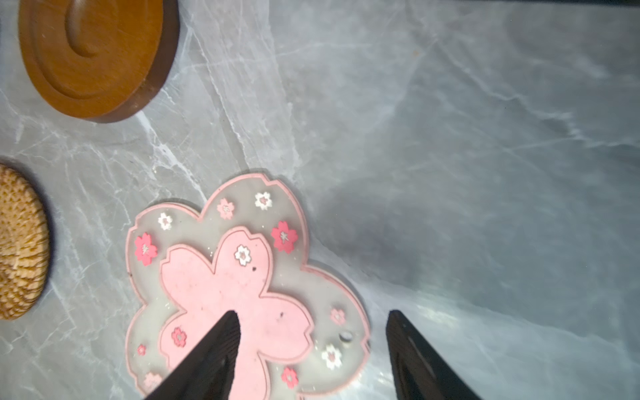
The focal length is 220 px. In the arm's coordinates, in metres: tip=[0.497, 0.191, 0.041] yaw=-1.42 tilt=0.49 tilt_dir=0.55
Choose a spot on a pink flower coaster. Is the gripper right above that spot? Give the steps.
Pink flower coaster: pixel (221, 265)
Where the gripper would land: (324, 295)
Offset right in the picture ≈ -0.061 m
Offset up in the picture ≈ 0.011 m
Picture right, in the arm's axes = (cos(yaw), sin(yaw)) = (cos(-1.42), sin(-1.42)) = (0.150, -0.989)
Picture up, in the arm's axes = (-sin(yaw), cos(yaw)) = (0.989, 0.150)
Move = offset right × picture right + offset up × picture up = -0.061 × (0.150, -0.989) + 0.011 × (0.989, 0.150) = (0.002, 0.062) m
Target = tip + move = (0.497, 0.191) + (0.002, 0.062) = (0.499, 0.253) m
Length of the move = √(0.002² + 0.062²) = 0.062 m
Lined up (within 0.02 m)? 0.062 ≥ 0.02, so no
